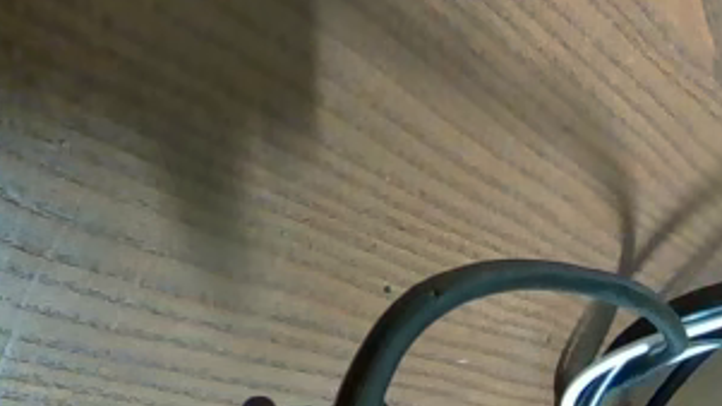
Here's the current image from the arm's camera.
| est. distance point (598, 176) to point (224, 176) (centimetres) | 9.3 |
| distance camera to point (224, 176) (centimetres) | 11.4 |
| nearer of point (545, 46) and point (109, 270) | point (109, 270) |
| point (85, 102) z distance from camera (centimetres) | 9.6 |
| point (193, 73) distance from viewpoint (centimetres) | 10.2 |
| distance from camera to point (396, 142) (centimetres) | 13.2 |
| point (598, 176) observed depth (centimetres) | 17.4 |
